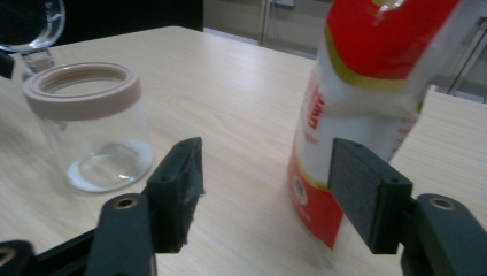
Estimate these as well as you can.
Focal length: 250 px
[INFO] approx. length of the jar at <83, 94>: 11 cm
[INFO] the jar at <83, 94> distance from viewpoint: 17 cm
